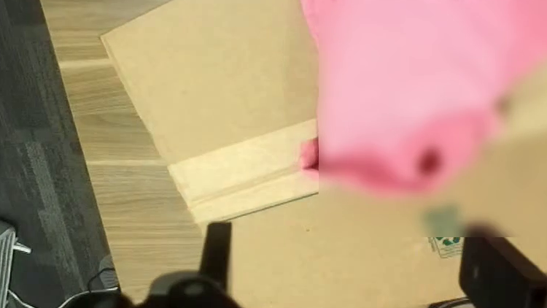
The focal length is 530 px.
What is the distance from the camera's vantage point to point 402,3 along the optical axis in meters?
0.376

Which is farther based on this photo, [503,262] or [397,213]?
[397,213]

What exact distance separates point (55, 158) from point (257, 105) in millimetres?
1469

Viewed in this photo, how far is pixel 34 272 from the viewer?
199.3 cm

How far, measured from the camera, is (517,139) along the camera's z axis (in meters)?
0.437

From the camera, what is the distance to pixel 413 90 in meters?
0.402

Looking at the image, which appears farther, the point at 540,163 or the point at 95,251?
the point at 95,251

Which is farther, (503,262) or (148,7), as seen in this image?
(148,7)

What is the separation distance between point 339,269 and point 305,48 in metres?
0.219

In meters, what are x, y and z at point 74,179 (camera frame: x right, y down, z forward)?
(-0.671, 0.088, 1.776)

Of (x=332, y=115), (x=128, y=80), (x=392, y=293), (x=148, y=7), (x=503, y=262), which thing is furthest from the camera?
(x=148, y=7)

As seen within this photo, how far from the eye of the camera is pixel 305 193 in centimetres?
49.7

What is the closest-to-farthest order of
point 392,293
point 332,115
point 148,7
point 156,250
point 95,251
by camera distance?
point 332,115 < point 392,293 < point 148,7 < point 156,250 < point 95,251

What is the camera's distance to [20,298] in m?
2.070

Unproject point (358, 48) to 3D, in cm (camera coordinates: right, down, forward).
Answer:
(6.2, -7.7, 39.6)

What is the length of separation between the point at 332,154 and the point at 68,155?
148.9cm

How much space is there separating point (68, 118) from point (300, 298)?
4.422 ft

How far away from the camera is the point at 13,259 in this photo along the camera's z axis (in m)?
1.986

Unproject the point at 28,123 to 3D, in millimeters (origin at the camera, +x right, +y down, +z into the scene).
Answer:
(-800, -99, 1720)

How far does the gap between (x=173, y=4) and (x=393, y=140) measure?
215 millimetres

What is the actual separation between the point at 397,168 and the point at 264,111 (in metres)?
0.126

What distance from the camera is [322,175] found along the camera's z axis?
1.419ft

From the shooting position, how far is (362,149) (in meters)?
0.437
